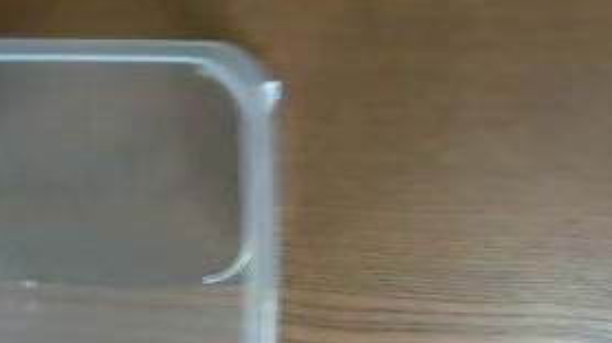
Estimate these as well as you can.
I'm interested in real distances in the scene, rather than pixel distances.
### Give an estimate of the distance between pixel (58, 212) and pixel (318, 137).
approx. 5.1 in

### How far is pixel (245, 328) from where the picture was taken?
approx. 13.6 in

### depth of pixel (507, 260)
approx. 13.0 in

